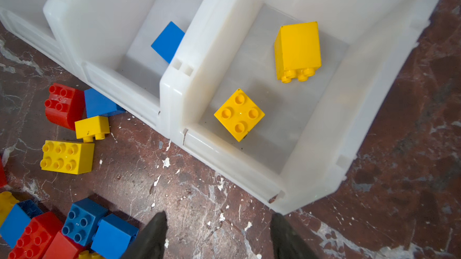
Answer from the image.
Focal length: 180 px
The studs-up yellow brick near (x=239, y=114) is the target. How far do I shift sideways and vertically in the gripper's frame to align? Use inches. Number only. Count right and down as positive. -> (0.9, -0.9)
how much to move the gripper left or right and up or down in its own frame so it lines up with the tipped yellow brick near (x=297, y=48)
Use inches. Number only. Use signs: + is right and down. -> (3.0, -2.7)
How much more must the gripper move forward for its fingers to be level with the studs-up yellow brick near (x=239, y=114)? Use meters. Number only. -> 0.076
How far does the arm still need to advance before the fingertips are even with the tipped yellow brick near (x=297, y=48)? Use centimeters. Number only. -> 10.7
